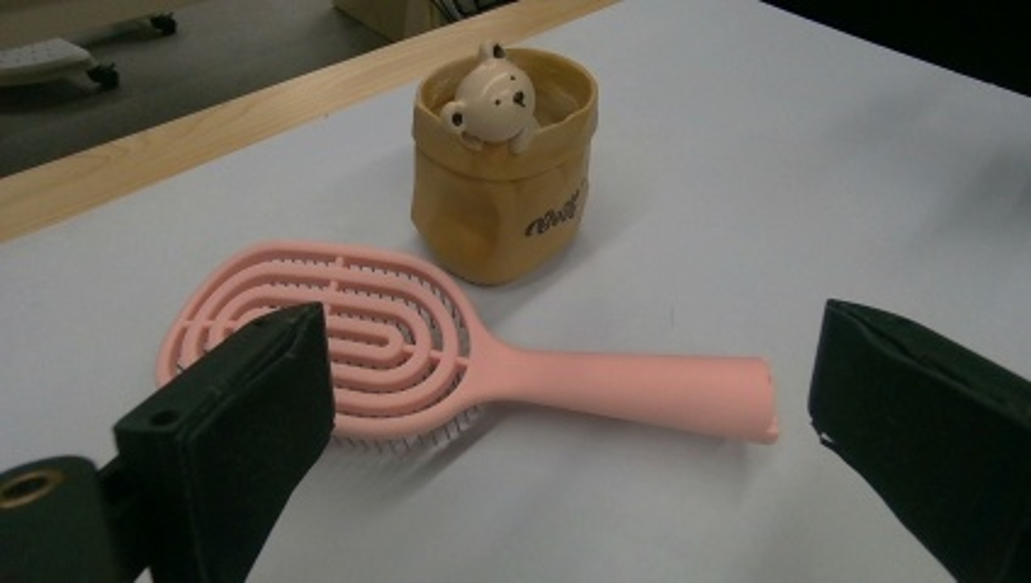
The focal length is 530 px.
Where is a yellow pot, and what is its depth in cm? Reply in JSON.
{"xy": [499, 200], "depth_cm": 21.0}
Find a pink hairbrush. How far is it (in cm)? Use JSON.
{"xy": [424, 365], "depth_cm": 18.6}
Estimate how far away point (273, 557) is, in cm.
17.0
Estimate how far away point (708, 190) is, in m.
0.300
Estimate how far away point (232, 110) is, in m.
0.374
